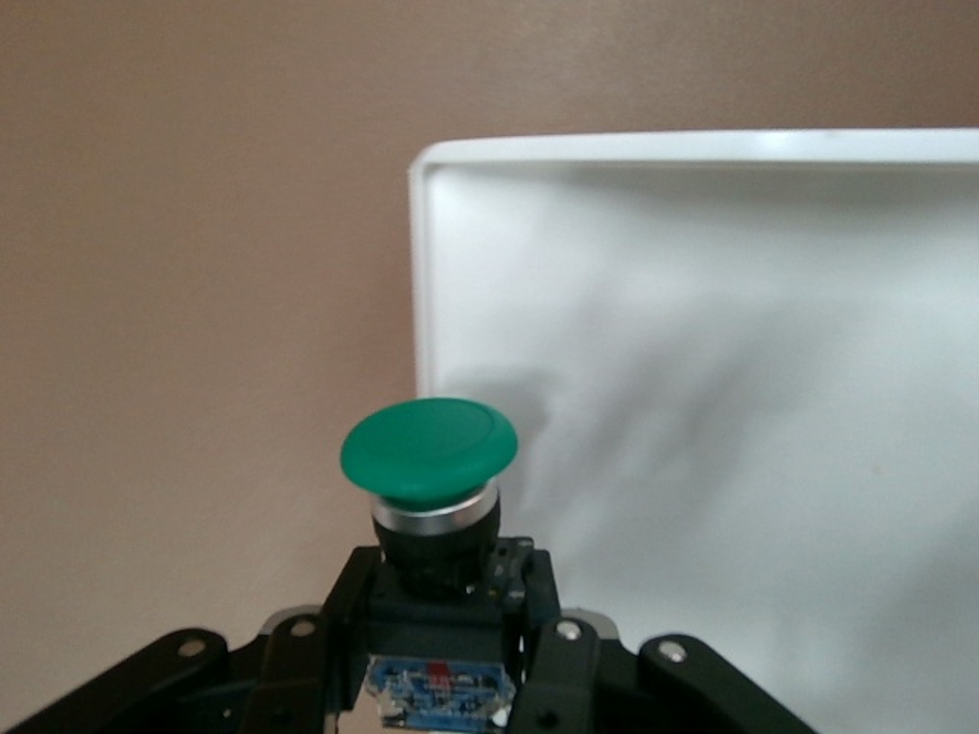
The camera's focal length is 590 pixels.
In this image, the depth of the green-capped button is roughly 0.13 m.
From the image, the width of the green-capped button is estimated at 0.04 m.
